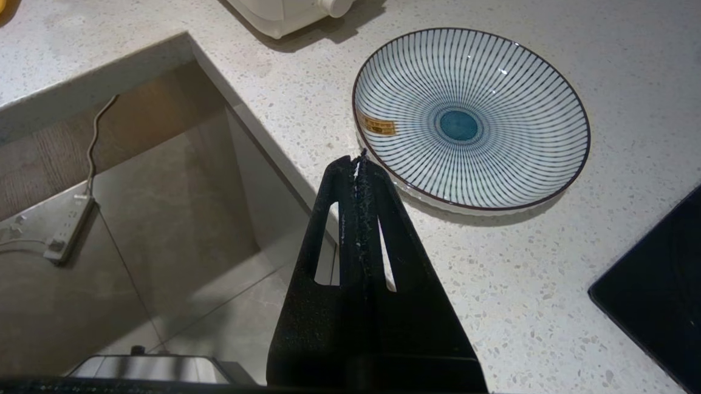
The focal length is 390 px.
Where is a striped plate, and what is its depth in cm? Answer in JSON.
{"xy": [472, 118], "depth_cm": 32.9}
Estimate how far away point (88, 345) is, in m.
1.043
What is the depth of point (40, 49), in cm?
37.1
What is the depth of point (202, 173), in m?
1.328
